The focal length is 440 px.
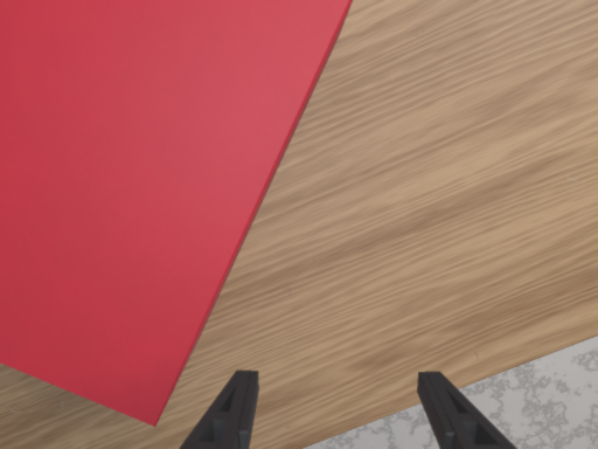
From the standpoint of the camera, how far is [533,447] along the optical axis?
1268mm

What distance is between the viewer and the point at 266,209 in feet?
0.755

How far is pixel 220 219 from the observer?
151mm

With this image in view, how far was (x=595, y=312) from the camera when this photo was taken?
24.1 cm

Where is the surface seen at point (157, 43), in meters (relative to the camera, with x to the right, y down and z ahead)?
(-0.045, -0.057, 0.140)

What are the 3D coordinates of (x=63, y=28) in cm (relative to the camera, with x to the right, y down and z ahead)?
(-7.4, -6.1, 13.9)

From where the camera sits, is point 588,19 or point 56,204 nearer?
point 56,204

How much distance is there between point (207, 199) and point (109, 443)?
0.193m

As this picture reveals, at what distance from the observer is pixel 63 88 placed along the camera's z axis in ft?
0.468

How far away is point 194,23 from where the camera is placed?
0.138 m

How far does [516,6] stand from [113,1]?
0.179 metres

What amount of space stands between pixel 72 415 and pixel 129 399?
0.121 metres

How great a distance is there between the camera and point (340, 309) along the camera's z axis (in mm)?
241

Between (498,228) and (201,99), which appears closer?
(201,99)

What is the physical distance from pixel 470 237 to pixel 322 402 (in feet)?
0.405

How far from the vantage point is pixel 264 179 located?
14.8 centimetres

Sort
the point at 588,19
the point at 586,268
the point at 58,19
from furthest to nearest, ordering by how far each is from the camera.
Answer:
the point at 586,268 > the point at 588,19 > the point at 58,19
